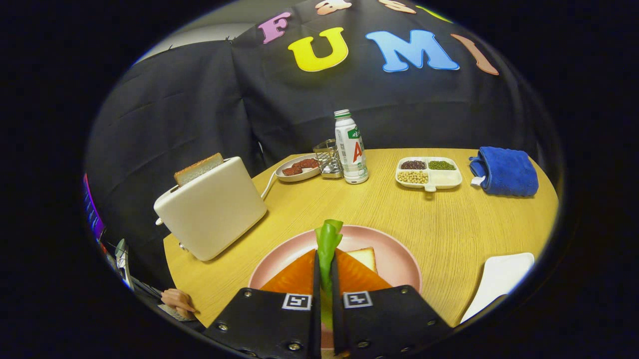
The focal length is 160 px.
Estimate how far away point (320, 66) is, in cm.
23.2
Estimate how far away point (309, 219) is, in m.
0.141
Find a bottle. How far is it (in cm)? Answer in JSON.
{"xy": [347, 131], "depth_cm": 14.4}
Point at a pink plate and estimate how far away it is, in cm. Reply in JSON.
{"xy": [398, 268], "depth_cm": 6.9}
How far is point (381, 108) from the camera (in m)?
0.238
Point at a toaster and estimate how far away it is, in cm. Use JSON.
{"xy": [209, 210], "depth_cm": 10.8}
